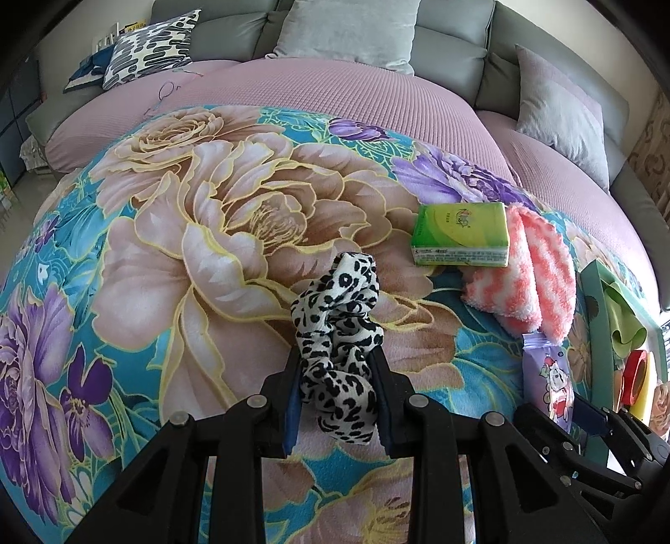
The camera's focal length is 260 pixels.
Camera distance of the spot at (419, 94)? Tell me briefly. Answer: Depth: 37.5 centimetres.
Length of the straight line joining the spot at (321, 327) and the spot at (419, 94)? Tell me briefly. Answer: Around 50.6 centimetres.
What depth does the camera see the spot at (277, 465) at? Tell me briefly. Answer: Close to 10.0 centimetres.
Who is nearer to the camera, the spot at (251, 305) or the spot at (321, 327)? Answer in a sentence. Answer: The spot at (321, 327) is closer.
Check whether the distance from the camera to the spot at (220, 327) is below 20 centimetres. Answer yes or no. Answer: yes
Distance of the spot at (127, 401) from the lens? Tell me briefly. Answer: Estimated at 9.7 centimetres.
